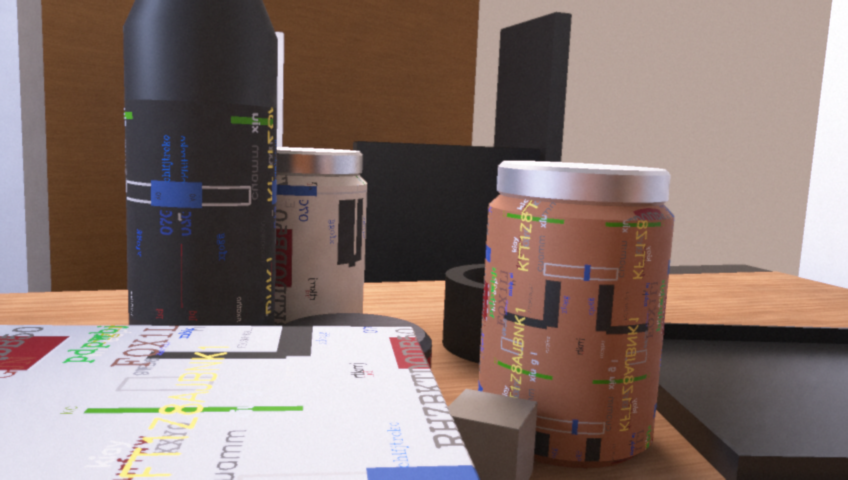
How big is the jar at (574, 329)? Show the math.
Real span ≈ 12.7 cm
Opposite edges: (566, 466), (584, 164)
Apparent span = √((584 − 566)² + (466 − 164)²) = 303 px
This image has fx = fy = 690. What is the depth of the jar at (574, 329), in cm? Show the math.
Depth = focal length × real span ÷ apparent span = 690 × 12.7 ÷ 303 = 28.9 cm
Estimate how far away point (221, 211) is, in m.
0.34
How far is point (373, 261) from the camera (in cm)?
196.8
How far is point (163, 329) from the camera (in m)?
0.26
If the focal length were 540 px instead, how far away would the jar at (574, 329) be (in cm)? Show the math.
Depth = focal length × real span ÷ apparent span = 540 × 12.7 ÷ 303 = 22.6 cm
